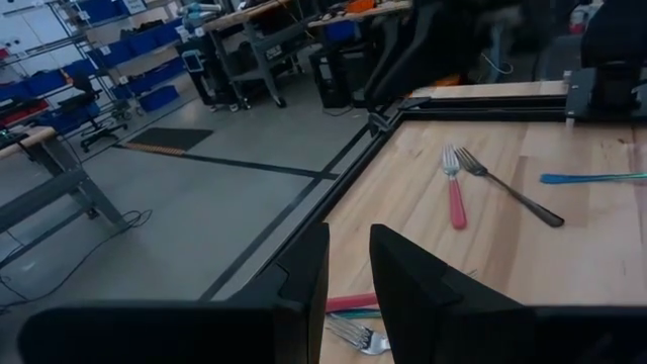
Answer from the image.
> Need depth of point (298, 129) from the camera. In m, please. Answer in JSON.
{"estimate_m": 3.071}
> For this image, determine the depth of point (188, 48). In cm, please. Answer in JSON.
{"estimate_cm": 388.5}
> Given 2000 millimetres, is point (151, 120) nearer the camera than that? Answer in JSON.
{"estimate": false}
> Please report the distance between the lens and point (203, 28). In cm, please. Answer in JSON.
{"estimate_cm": 355.8}
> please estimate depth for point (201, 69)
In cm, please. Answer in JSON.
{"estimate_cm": 399.9}
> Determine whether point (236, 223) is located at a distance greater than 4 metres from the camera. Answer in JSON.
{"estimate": false}
